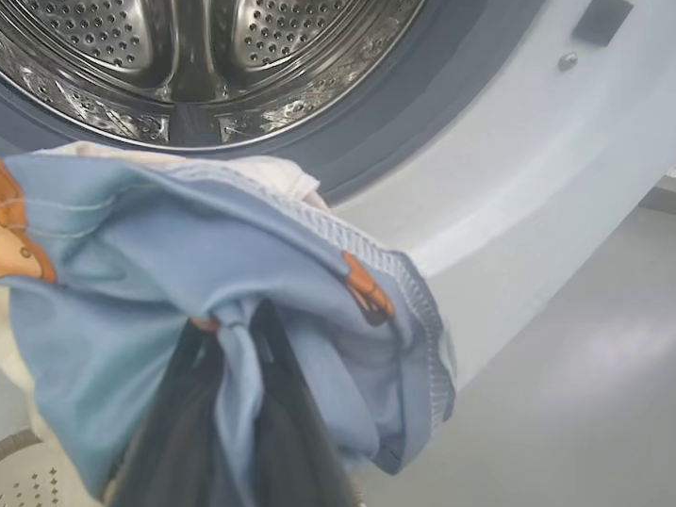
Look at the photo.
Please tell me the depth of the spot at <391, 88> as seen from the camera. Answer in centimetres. Around 26.7 centimetres
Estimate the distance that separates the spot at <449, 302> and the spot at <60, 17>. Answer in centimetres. Around 49.5 centimetres
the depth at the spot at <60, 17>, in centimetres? Around 45.6 centimetres
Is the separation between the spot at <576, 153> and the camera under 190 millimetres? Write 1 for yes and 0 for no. 0
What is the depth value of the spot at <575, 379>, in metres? Around 0.821 metres
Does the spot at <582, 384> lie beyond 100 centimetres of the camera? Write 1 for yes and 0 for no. 0
